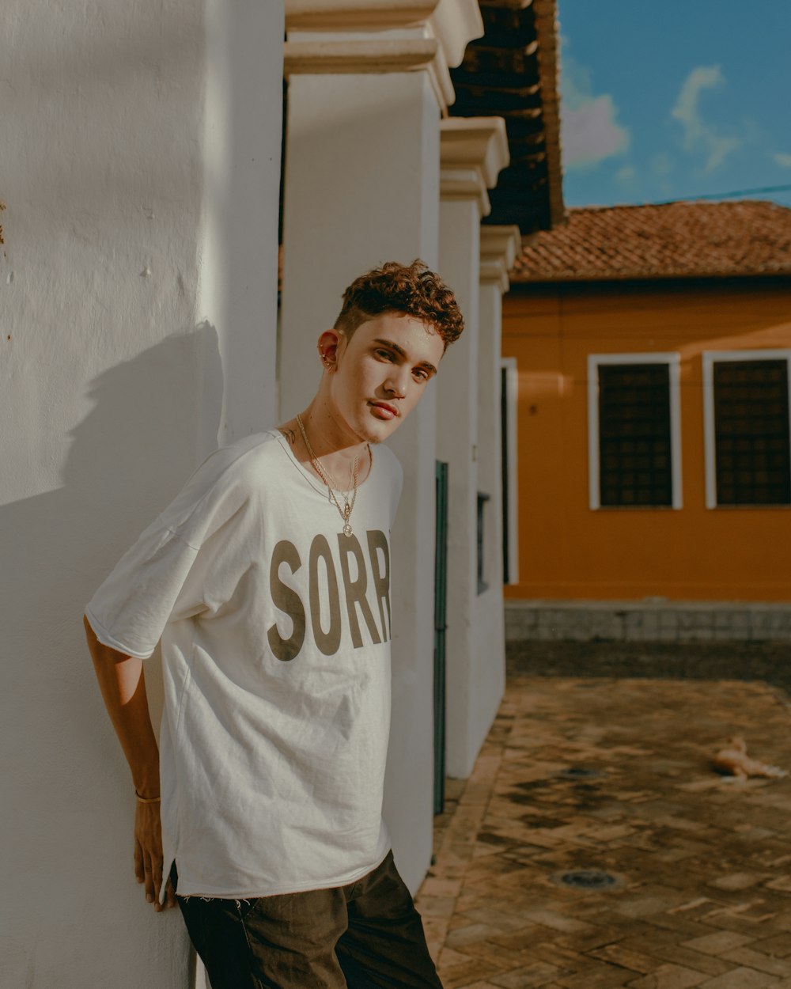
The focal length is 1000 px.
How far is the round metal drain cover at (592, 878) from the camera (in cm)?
431.2
